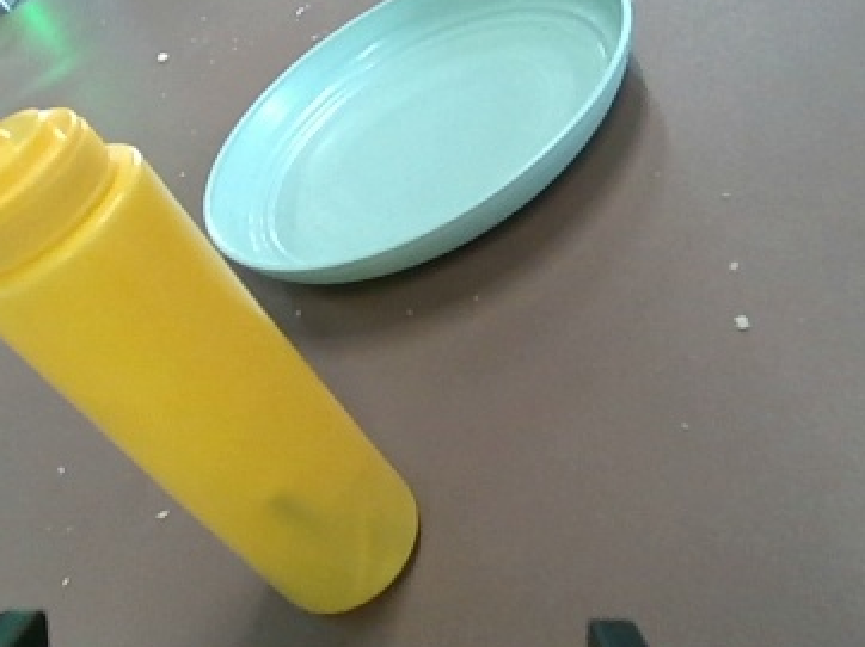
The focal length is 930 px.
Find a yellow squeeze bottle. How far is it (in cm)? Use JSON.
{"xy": [82, 261], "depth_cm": 17.6}
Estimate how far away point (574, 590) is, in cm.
22.8
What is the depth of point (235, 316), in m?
0.20
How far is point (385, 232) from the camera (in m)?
0.37
